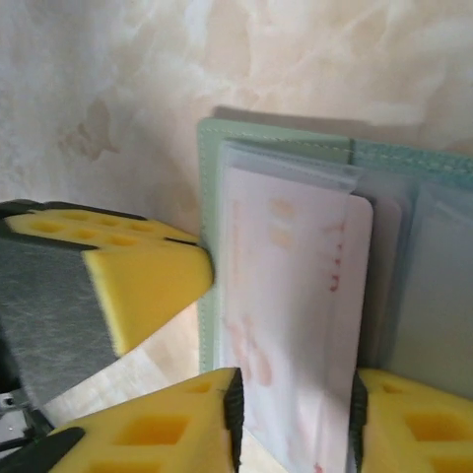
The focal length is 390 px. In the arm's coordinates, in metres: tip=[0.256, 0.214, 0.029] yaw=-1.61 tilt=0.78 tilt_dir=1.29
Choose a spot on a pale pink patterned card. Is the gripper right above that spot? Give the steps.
Pale pink patterned card: at (290, 296)
Spot straight below the gripper: (331, 364)
Gap right in the image ≈ -0.015 m
Gap up in the image ≈ 0.015 m
Image right, in the arm's axes = (cos(yaw), sin(yaw)) = (cos(-1.61), sin(-1.61)) = (-0.039, -0.999)
Image up, in the arm's axes = (-sin(yaw), cos(yaw)) = (0.999, -0.039)
Move = gap right · image right + gap up · image up = -0.015 · (-0.039, -0.999) + 0.015 · (0.999, -0.039) = (0.016, 0.014) m
Target = tip + move = (0.256, 0.214) + (0.016, 0.014) = (0.272, 0.228) m
Length of the move = √(0.016² + 0.014²) = 0.021 m
Lined up (within 0.02 m)? 0.021 ≥ 0.02, so no
